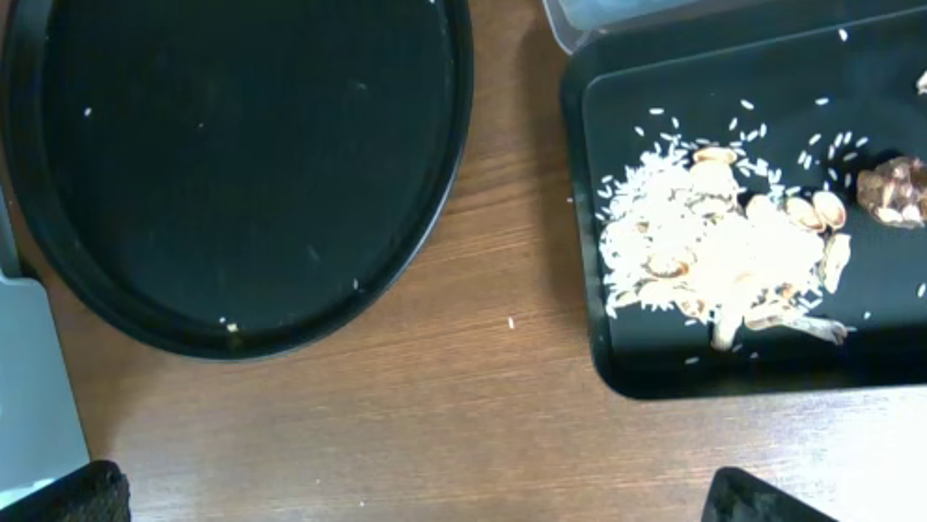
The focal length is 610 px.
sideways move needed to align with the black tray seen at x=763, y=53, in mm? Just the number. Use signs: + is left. -183
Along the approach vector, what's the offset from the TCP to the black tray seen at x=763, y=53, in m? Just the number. 0.266
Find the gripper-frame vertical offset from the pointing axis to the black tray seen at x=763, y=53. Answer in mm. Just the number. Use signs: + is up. 46
